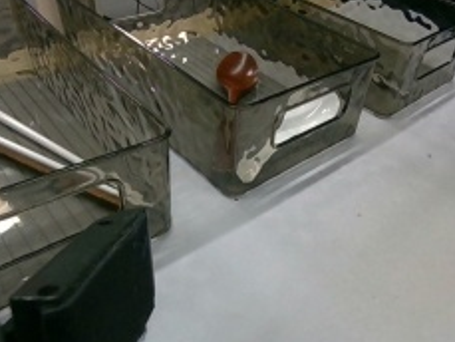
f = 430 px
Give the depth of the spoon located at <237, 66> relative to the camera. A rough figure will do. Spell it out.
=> forty centimetres
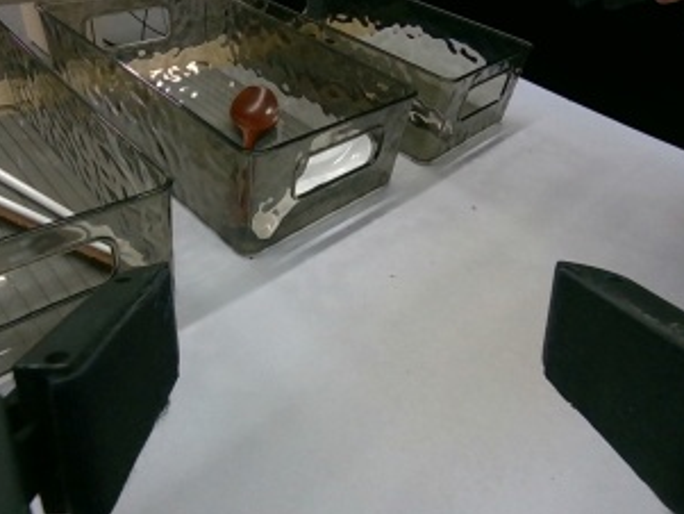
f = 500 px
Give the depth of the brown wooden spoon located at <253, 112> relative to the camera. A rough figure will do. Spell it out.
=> forty centimetres
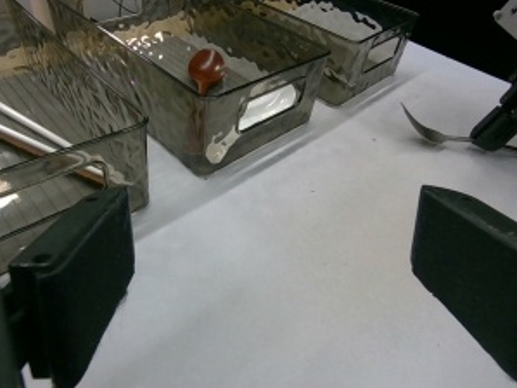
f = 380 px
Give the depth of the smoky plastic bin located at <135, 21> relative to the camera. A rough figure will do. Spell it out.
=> forty-seven centimetres
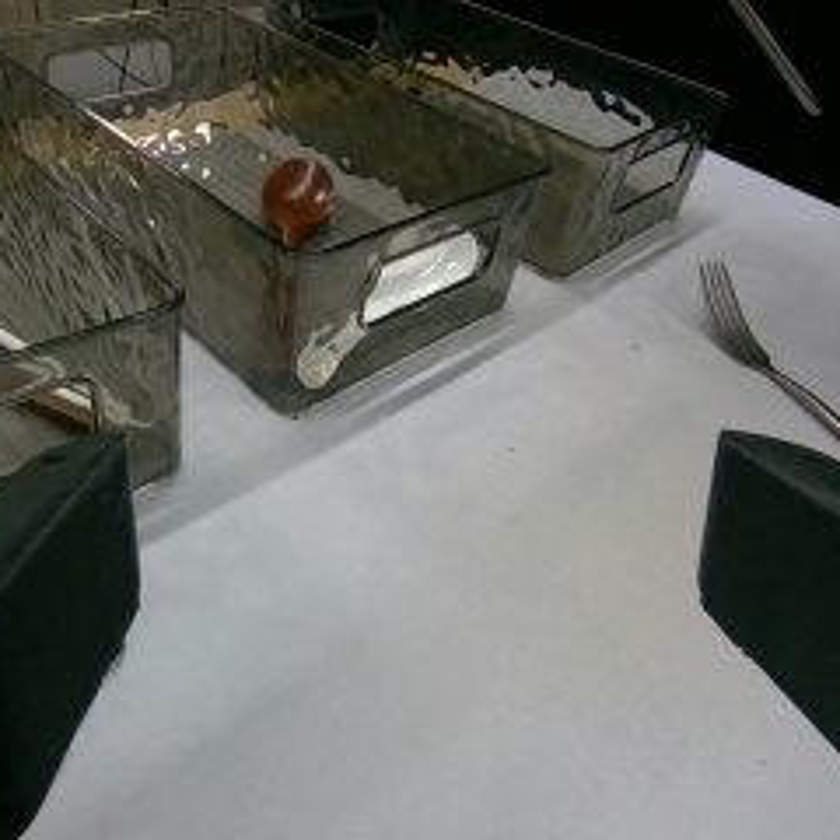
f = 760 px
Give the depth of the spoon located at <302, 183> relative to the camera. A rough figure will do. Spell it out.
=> forty-one centimetres
